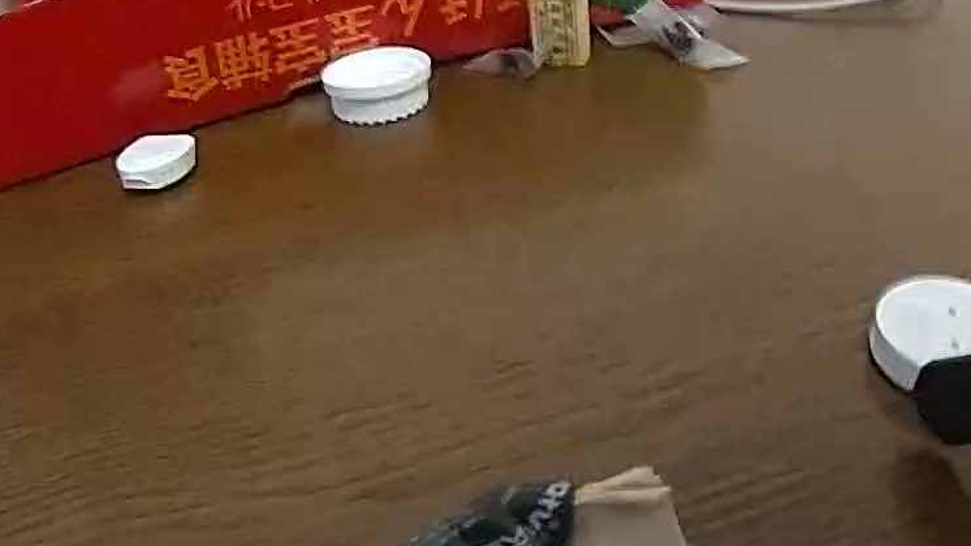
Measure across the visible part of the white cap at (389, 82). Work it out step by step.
Real size ≈ 3.9 cm
Edge pixels: (328, 95), (429, 75)
Size in pixels = √((429 − 328)² + (95 − 75)²) = 103 px
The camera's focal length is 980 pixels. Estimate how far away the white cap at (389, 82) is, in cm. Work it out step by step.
Distance = focal length × real size ÷ size in pixels = 980 × 3.9 ÷ 103 = 37.1 cm
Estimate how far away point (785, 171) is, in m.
0.304
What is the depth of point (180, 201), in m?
0.330
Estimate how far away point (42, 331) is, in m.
0.278
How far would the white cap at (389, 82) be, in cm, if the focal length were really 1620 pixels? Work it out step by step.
Distance = focal length × real size ÷ size in pixels = 1620 × 3.9 ÷ 103 = 61.3 cm
